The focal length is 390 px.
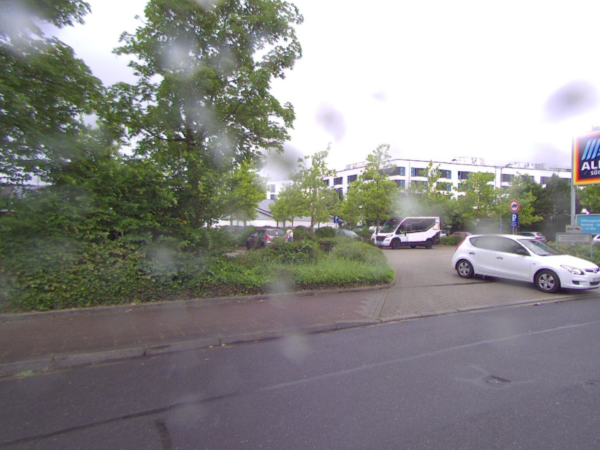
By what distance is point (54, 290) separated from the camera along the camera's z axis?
6813mm

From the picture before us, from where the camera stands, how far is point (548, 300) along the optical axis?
8902 mm

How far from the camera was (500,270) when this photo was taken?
11.6 m

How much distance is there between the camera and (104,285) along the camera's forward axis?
717cm

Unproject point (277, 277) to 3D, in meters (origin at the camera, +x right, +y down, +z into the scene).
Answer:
(-0.49, 1.14, 8.82)

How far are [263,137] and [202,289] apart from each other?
4644 mm

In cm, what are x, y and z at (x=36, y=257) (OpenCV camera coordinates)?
(-442, 53, 672)

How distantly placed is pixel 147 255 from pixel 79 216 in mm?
1338

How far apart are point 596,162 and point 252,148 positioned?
1665 cm

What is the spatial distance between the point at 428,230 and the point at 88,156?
98.2 ft

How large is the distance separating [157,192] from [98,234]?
4.33ft

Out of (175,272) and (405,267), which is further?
(405,267)

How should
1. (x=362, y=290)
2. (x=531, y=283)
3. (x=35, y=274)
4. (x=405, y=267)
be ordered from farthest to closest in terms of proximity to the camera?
(x=405, y=267)
(x=531, y=283)
(x=362, y=290)
(x=35, y=274)

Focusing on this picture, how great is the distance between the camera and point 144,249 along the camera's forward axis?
7563 millimetres

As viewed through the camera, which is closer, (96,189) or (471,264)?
(96,189)

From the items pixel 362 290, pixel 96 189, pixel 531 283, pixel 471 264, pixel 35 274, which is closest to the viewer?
pixel 35 274

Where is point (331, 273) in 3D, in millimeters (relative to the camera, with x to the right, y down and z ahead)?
(777, 1131, 9463)

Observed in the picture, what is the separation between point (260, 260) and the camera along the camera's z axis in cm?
999

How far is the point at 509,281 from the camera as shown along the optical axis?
36.7ft

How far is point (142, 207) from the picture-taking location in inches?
321

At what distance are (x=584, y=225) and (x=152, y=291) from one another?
19.9 metres

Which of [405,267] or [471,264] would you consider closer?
[471,264]

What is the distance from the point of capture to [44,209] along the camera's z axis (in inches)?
282
